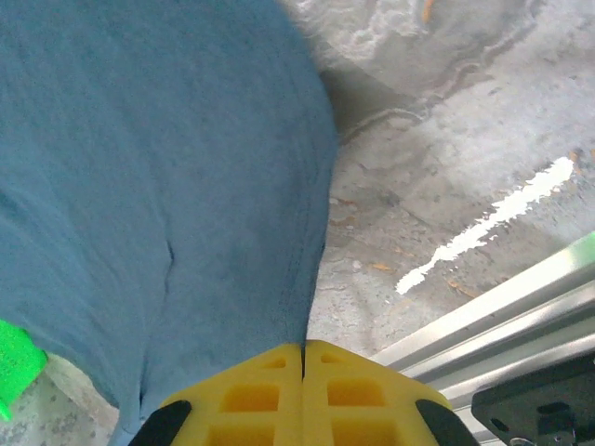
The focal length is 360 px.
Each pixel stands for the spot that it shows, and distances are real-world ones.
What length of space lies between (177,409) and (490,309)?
0.170 m

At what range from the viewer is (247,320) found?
26.8 cm

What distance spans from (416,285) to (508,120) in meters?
0.096

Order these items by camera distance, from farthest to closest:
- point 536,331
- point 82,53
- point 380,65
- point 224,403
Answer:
point 82,53 → point 536,331 → point 380,65 → point 224,403

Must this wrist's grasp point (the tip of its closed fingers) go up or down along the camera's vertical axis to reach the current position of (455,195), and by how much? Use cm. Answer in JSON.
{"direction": "up", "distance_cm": 4.8}

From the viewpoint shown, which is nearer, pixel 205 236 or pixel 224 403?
pixel 224 403

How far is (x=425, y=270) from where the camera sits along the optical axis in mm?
189

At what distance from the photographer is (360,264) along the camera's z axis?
0.680 ft

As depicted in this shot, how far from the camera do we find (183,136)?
0.698ft

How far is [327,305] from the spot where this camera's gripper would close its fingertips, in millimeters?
146

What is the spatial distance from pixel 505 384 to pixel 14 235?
454 millimetres

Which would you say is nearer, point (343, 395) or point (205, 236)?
point (343, 395)

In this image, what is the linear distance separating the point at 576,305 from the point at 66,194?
0.362 metres

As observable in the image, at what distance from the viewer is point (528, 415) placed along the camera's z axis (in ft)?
0.646

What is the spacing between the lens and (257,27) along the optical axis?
161 millimetres

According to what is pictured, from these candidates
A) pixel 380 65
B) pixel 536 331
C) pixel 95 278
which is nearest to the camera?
pixel 380 65

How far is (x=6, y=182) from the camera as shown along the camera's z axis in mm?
338

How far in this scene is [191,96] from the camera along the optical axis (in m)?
0.196

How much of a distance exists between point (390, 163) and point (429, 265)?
0.189 ft

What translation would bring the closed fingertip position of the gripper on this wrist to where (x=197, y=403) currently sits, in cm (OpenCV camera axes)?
(-1.9, -0.4, -3.0)

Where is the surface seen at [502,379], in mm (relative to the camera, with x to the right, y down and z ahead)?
(115, 88, 202)

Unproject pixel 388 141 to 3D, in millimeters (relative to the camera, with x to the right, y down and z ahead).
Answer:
(40, -37, 163)

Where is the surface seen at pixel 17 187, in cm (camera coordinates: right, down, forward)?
(-26.2, -3.4, 33.5)

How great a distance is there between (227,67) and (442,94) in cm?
10.2

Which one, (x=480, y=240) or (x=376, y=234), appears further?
(x=376, y=234)

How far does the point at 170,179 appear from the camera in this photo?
23.5cm

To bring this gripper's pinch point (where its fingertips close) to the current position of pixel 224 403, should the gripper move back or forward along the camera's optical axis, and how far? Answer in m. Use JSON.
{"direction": "back", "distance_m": 0.024}
